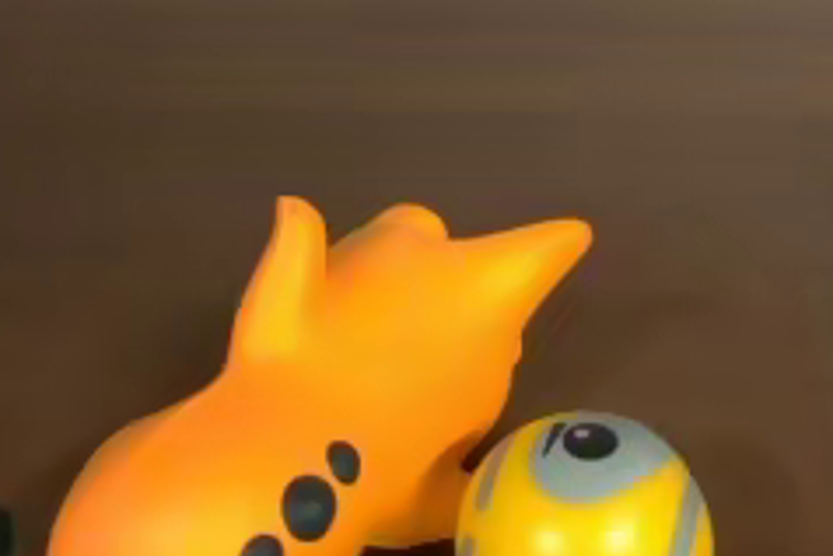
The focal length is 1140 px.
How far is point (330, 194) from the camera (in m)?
0.434
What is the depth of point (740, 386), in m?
0.345
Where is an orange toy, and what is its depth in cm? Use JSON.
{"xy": [292, 470], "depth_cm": 24.9}
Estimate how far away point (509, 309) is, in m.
0.306
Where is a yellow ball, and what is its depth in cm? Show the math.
Location: (582, 540)
Edge pixels: (456, 545), (712, 545)
Apparent size = 712 - 456 = 256 px
Physical size ~ 5.6 cm
Depth = focal length * physical size / apparent size = 1140 * 5.6 / 256 = 24.9 cm
